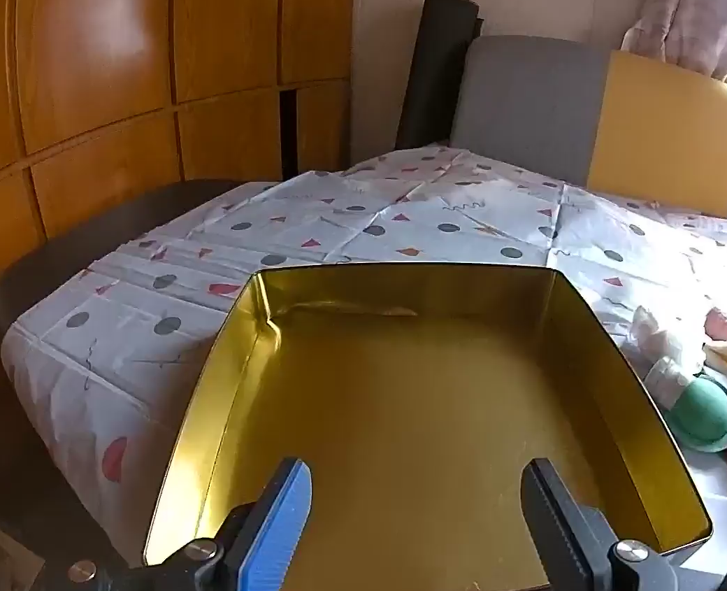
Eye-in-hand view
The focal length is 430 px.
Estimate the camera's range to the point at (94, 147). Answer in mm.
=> Roughly 739 mm
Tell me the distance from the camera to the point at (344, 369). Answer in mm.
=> Roughly 327 mm
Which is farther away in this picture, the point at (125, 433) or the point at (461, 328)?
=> The point at (461, 328)
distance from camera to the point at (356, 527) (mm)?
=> Roughly 211 mm
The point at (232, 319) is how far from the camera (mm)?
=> Roughly 310 mm
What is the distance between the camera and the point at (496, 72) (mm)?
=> Roughly 981 mm
